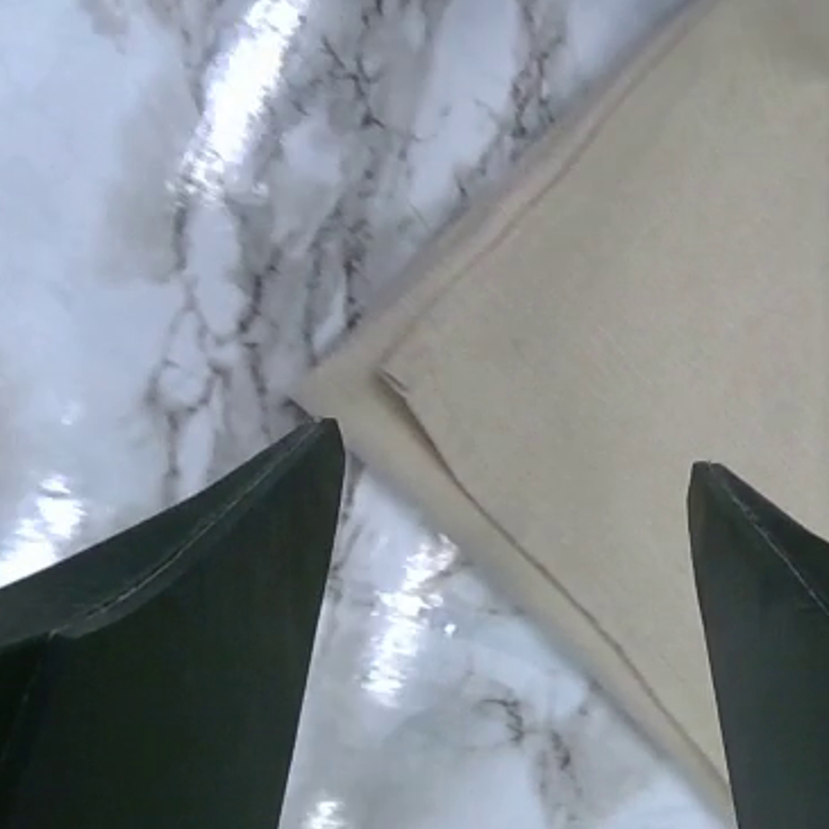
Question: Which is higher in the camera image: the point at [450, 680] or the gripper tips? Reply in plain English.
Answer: In the camera image, the gripper tips appear higher than the point at [450, 680].

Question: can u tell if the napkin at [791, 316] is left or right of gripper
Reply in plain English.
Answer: The side of the gripper that the napkin at [791, 316] is on is the right.

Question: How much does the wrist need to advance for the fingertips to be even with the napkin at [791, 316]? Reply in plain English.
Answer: The approach-axis offset between the TCP and the napkin at [791, 316] is 0.122 m.

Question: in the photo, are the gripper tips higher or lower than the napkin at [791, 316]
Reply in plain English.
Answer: The gripper tips are lower in the photo.

